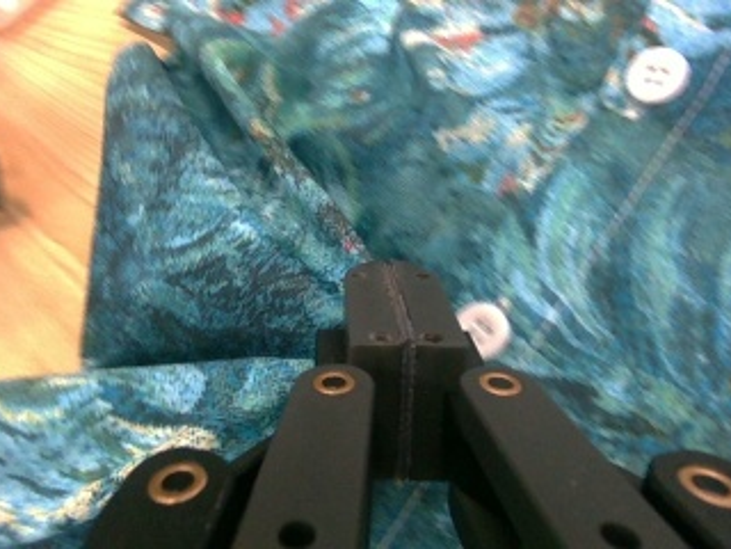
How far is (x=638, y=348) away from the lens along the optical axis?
9.6 cm

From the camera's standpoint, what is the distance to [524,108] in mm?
127

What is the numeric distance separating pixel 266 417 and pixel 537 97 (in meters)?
0.101

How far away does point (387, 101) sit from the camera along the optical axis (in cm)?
14.5

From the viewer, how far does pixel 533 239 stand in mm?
112

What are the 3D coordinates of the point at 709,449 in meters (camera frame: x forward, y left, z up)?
(0.087, -0.059, -0.030)

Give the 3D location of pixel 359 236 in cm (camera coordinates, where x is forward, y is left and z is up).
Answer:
(11.8, 0.1, 0.9)

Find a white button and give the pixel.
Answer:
(483, 330)

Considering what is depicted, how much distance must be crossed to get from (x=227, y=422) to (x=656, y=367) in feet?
0.272

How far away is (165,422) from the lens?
102mm

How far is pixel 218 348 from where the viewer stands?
0.115 m

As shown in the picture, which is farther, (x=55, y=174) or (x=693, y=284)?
(x=55, y=174)

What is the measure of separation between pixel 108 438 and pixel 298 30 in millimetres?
145

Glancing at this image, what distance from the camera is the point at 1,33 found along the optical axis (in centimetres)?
28.6

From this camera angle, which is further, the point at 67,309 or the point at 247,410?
the point at 67,309

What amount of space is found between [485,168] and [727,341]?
61mm

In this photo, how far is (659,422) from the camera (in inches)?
3.52

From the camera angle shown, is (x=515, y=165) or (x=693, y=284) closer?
(x=693, y=284)
